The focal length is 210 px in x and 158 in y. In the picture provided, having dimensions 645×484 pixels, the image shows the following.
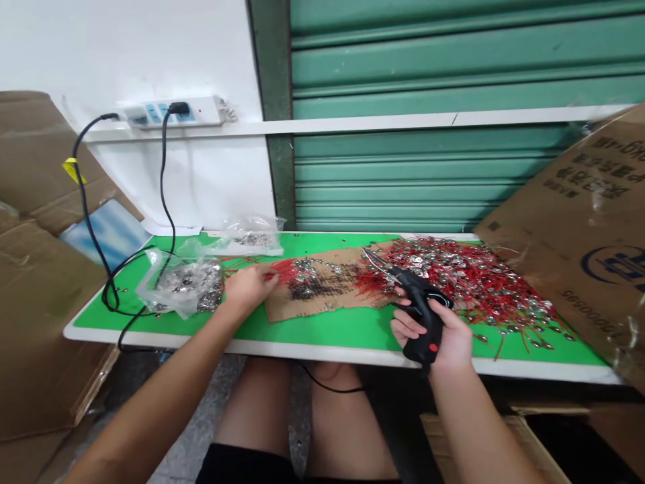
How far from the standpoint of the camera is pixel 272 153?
1.435ft

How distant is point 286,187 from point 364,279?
0.338m

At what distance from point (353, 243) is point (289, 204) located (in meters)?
0.221

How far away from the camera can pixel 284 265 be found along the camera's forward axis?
49.2 cm

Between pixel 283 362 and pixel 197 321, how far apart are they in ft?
0.768

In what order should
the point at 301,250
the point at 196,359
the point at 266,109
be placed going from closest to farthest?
1. the point at 196,359
2. the point at 266,109
3. the point at 301,250

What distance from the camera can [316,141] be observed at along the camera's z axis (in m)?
0.436

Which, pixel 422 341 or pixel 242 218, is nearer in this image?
pixel 422 341

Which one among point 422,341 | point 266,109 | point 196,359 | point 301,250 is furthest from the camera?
point 301,250

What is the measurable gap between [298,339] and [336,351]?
66mm

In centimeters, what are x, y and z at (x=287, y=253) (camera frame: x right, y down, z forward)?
(-9.1, 3.9, 54.3)

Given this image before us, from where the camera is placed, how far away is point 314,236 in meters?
0.605

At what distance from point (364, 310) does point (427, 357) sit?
0.128 m

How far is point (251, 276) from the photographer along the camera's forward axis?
368 millimetres

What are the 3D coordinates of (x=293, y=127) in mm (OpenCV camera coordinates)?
(-55, -285, 394)

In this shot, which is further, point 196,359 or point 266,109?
point 266,109

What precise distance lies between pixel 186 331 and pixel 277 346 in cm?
19.4

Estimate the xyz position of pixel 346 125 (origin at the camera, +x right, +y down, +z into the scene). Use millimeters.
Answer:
(41, -279, 400)

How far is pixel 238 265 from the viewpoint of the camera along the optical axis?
499 mm

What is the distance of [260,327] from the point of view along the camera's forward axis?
1.248ft

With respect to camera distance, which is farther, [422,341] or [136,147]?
[136,147]

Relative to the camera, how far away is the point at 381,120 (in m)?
0.401

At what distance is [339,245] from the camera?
0.579 m
